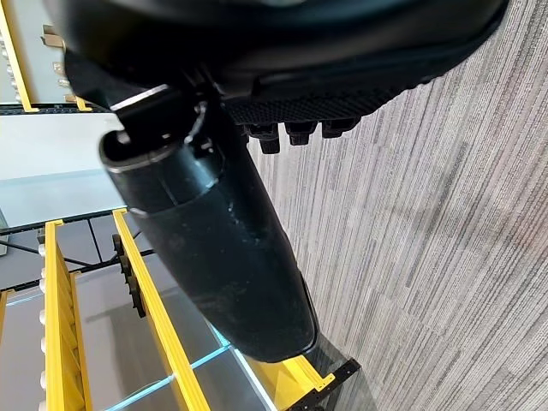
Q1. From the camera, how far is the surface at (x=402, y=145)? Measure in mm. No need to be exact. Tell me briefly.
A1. In camera coordinates, the surface at (x=402, y=145) has a depth of 689 millimetres.

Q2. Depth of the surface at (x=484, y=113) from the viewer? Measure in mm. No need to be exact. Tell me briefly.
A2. The range from the camera to the surface at (x=484, y=113) is 531 millimetres.

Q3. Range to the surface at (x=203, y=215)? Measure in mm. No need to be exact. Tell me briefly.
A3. Seen from the camera, the surface at (x=203, y=215) lies at a depth of 63 millimetres.

